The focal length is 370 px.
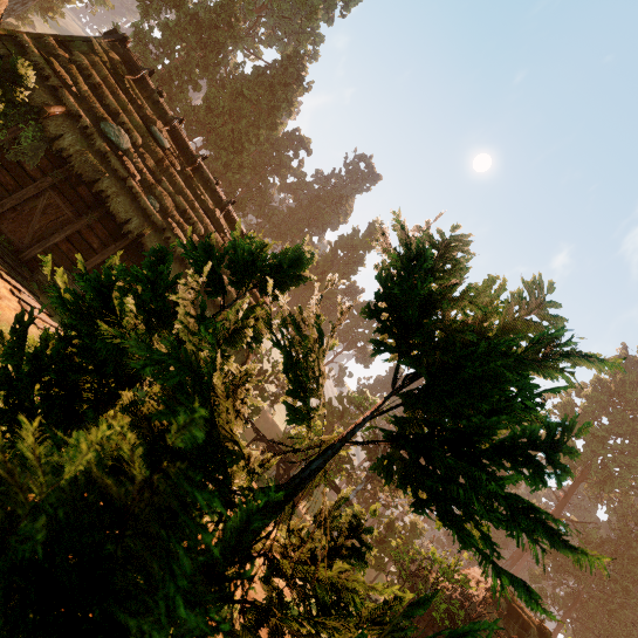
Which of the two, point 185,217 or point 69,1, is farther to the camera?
point 69,1

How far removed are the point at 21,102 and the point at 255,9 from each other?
5586 cm

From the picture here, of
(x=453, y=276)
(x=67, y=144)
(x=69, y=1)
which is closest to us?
(x=453, y=276)

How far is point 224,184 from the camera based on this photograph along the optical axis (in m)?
44.8

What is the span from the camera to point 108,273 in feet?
6.67

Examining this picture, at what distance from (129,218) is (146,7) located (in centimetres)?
3368

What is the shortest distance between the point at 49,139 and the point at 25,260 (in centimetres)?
368

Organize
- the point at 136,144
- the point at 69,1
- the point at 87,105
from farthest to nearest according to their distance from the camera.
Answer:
1. the point at 69,1
2. the point at 136,144
3. the point at 87,105

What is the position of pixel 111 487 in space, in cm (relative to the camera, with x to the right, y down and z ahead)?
(-27, 22, 48)

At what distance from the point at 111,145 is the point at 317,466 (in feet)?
48.2

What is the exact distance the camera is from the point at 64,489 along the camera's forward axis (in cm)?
49

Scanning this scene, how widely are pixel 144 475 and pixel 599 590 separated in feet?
211

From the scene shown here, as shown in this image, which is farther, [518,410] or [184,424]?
[518,410]

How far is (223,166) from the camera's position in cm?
3877

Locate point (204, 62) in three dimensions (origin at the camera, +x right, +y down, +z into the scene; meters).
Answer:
(-11.37, -25.40, 36.82)

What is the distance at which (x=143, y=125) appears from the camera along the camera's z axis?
13.9 meters

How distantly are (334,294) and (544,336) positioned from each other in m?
56.1

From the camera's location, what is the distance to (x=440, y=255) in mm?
1051

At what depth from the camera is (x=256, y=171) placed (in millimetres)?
46564

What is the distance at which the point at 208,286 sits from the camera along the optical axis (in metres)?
2.74

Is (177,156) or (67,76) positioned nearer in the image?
(67,76)

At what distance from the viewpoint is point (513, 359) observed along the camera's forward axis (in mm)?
985

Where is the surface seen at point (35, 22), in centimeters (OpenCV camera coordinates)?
(-5371, -5616, 6979)
